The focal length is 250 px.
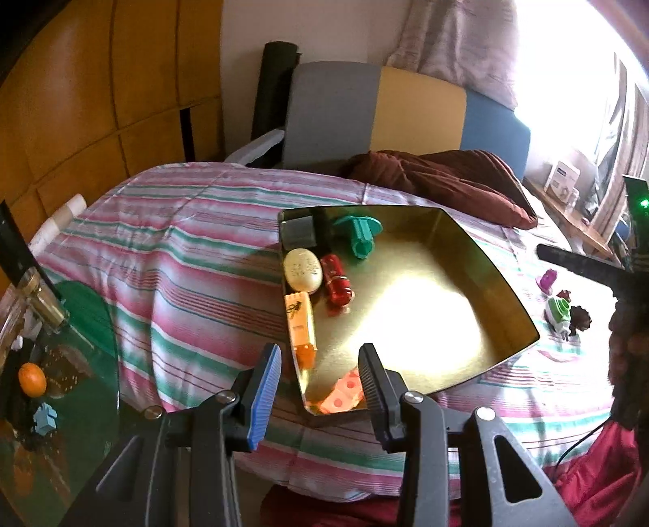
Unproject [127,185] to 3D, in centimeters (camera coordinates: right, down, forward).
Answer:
(-57.3, -29.2, 54.0)

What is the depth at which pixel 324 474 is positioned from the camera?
17.1 cm

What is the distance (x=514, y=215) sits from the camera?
1.465 ft

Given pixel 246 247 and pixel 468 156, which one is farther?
pixel 468 156

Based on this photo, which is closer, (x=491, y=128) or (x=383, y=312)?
(x=383, y=312)

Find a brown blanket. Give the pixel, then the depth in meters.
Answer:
[446, 183], 0.490 meters

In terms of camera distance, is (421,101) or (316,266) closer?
(316,266)

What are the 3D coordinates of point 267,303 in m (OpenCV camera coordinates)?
(-0.061, 0.023, 0.289)

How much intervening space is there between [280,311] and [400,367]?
146mm

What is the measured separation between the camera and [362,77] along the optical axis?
0.756 meters

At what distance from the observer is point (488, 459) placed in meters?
0.043

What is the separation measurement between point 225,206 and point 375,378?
17.52 inches

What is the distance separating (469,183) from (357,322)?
19.43 inches

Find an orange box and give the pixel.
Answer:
(300, 328)

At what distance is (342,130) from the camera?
2.932 feet

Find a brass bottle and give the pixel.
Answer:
[45,310]

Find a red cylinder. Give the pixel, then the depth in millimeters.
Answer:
[337, 280], 276 millimeters

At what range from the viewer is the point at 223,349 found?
9.54 inches

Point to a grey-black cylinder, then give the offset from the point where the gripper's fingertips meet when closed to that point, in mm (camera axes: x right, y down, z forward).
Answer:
[300,233], offset (-24, -101, 196)

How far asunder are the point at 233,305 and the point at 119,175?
2.778 feet

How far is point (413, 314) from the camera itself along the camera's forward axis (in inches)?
11.32

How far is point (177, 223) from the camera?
0.390 m

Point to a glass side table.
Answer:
[49, 365]
